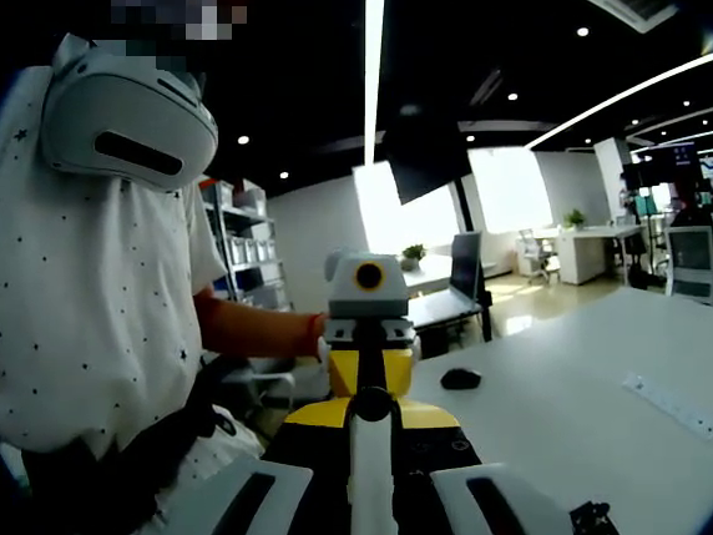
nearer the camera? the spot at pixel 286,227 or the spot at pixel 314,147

The spot at pixel 314,147, I think.

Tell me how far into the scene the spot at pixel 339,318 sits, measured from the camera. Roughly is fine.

Its depth is about 1 foot.

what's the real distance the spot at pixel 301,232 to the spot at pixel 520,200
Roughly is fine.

Close to 14 feet.

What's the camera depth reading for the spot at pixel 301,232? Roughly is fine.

Looks like 15 feet.

